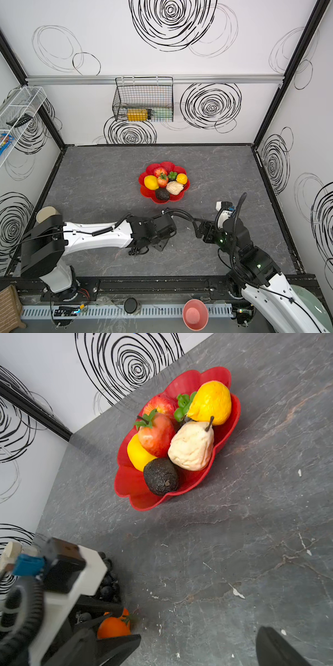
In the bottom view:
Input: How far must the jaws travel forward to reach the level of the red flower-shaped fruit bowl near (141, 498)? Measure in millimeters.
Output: 264 mm
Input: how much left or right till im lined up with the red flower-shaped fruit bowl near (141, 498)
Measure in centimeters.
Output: 5.2 cm to the left
